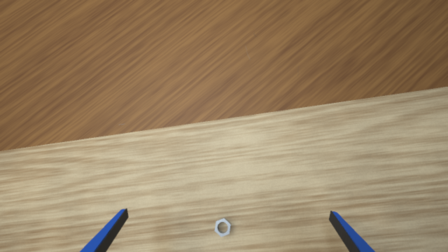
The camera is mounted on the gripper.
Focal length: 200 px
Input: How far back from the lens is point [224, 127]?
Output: Estimated at 15 cm.
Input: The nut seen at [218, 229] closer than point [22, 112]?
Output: Yes.
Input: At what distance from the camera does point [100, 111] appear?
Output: Approximately 17 cm.
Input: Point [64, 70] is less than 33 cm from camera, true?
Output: Yes.
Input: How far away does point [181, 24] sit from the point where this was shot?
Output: Point [181, 24] sits about 18 cm away.
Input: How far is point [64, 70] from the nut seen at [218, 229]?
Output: Around 20 cm, point to point.
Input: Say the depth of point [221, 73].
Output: 16 cm or so.
